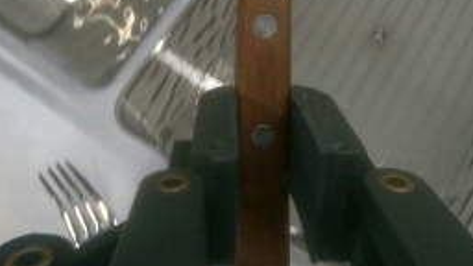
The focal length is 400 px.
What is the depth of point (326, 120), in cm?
7.8
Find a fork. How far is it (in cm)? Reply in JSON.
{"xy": [84, 211], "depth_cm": 21.9}
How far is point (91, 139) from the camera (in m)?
0.231
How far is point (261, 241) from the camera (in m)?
0.086
